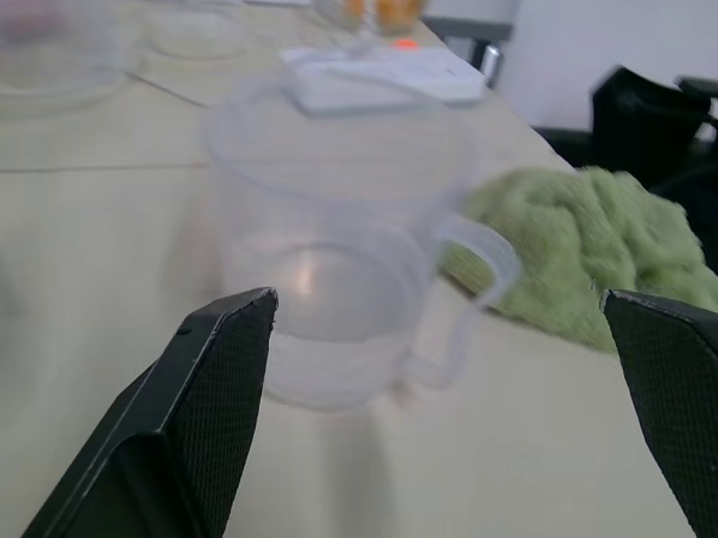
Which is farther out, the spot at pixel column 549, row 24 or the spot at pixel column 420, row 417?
the spot at pixel column 549, row 24
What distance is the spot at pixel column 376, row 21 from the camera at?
approximately 23 inches
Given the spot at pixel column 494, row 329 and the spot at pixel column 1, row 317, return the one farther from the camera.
the spot at pixel column 494, row 329
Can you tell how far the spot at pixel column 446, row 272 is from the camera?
approximately 10 inches
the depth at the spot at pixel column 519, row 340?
approximately 9 inches
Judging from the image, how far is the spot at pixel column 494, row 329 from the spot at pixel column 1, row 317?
approximately 9 inches
